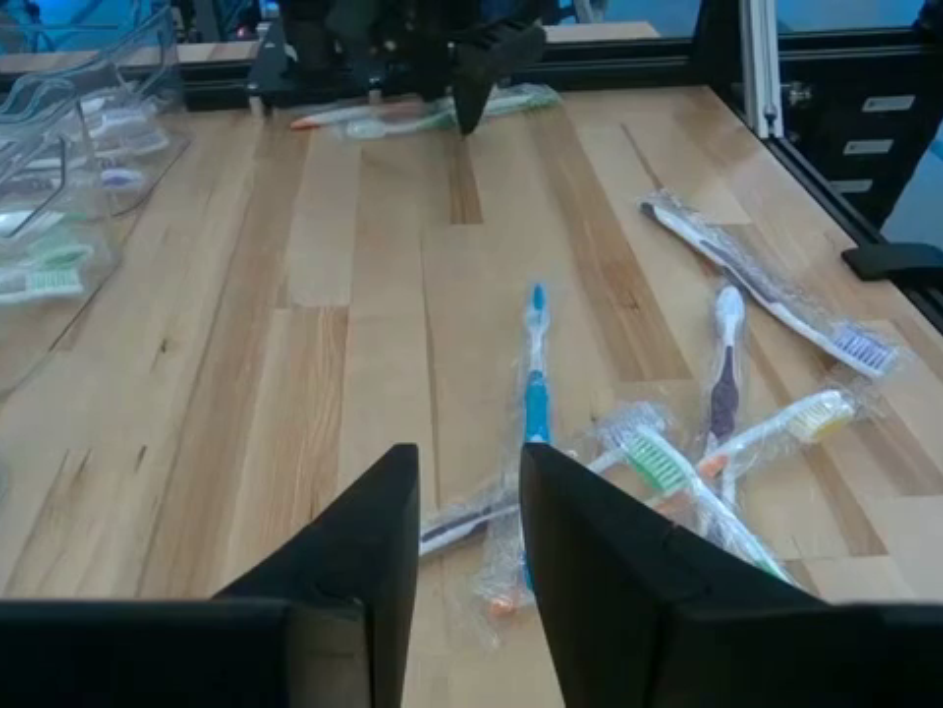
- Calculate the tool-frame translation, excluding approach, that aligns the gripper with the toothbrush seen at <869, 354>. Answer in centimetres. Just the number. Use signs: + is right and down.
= 21.1, 4.9
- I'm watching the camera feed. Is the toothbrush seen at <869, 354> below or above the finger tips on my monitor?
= above
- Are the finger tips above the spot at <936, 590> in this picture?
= yes
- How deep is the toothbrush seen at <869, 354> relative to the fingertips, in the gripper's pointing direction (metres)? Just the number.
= 0.198
